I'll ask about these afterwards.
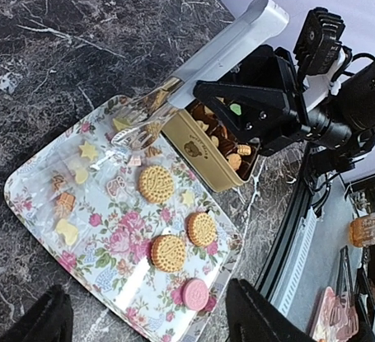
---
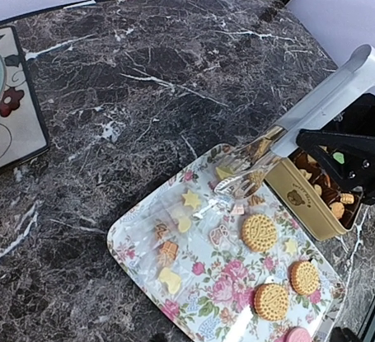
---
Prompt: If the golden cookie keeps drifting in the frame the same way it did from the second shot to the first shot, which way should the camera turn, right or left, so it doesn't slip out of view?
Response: left

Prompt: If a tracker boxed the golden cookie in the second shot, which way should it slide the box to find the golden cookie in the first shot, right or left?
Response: left

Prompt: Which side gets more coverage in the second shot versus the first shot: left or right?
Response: left

